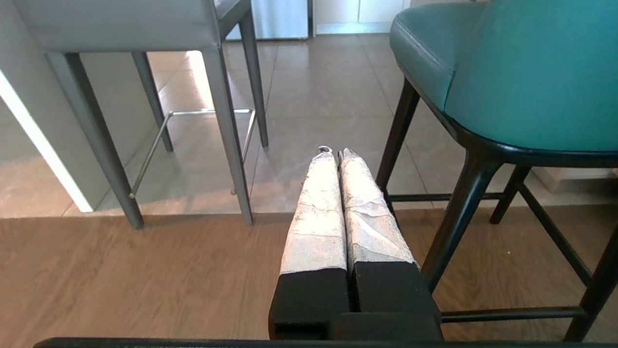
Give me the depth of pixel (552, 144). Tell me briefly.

The camera is 336 mm from pixel (552, 144).

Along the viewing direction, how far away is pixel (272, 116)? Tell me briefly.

Pixel (272, 116) sits about 1493 mm away.

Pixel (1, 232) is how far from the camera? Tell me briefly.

Roughly 967 mm.

